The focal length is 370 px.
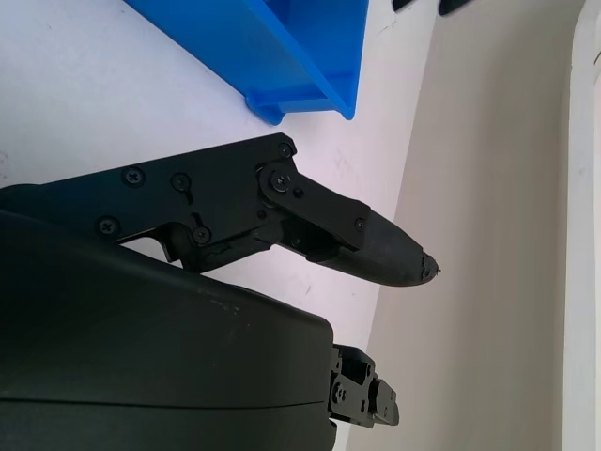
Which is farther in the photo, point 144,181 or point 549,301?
point 549,301

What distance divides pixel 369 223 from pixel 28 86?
174 millimetres

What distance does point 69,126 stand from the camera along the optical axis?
184 millimetres

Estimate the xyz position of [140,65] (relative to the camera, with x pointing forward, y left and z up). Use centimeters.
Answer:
(21.3, 9.8, 9.4)

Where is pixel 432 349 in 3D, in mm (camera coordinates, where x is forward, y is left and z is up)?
(460, -155, -153)

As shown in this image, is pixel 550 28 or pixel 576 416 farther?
pixel 550 28

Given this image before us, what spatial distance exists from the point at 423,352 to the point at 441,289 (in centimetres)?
8.4

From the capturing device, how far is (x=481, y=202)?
1.620 ft

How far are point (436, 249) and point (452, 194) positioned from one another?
0.275 feet

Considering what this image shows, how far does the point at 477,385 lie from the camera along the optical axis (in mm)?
424

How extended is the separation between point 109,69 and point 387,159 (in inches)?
15.32

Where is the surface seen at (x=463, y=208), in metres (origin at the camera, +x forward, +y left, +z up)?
(0.503, -0.212, 0.025)

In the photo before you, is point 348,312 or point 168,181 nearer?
point 168,181

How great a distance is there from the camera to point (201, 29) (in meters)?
0.211

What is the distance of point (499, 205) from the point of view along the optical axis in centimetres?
48.1

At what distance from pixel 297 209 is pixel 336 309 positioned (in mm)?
349

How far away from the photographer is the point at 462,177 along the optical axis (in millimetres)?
520

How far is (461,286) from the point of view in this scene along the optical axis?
0.469 meters

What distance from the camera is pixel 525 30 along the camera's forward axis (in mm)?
549

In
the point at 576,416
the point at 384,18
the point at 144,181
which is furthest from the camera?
the point at 384,18

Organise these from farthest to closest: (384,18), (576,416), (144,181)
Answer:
(384,18) > (576,416) > (144,181)

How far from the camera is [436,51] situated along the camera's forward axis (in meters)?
0.615

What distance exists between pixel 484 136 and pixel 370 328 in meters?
0.315
